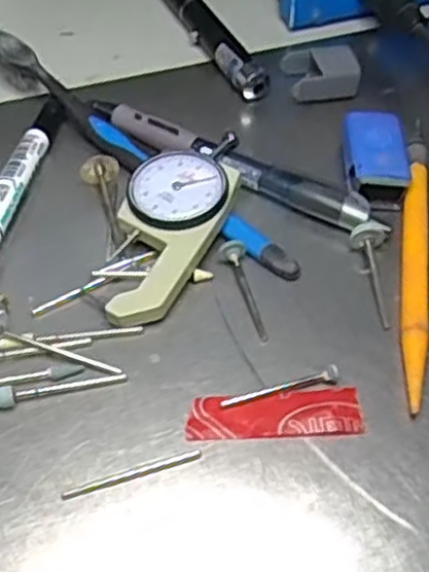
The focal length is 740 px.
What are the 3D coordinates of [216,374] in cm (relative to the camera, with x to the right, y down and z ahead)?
(0.1, 2.9, 24.5)

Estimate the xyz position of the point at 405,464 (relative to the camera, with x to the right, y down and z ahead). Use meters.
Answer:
(0.058, 0.055, 0.227)

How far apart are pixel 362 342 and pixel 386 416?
0.096 feet

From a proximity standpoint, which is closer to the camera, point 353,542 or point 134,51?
point 353,542

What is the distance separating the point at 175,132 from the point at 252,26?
0.398 feet

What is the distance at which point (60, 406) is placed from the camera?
0.771 ft

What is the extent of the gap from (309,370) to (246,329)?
27 mm

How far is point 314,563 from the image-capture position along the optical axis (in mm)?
205

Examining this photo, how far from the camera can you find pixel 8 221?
0.915ft

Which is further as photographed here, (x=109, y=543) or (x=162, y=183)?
(x=162, y=183)

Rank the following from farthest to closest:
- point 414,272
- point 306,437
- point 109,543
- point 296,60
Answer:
point 296,60 → point 414,272 → point 306,437 → point 109,543

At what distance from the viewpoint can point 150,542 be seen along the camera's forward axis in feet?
0.68

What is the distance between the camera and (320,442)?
228 millimetres

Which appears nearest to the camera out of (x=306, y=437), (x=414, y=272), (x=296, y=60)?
(x=306, y=437)

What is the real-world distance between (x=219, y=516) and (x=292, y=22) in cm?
25.7

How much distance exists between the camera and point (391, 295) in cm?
26.9

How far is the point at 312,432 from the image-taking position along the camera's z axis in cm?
22.9

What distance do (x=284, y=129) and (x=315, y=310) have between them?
11.2 cm

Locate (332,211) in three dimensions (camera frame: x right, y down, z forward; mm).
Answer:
(45, -28, 288)

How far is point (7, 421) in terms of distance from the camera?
9.06 inches

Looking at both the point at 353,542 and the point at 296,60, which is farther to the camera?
the point at 296,60

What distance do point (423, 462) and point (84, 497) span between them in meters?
0.10

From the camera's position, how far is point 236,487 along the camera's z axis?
0.717 feet
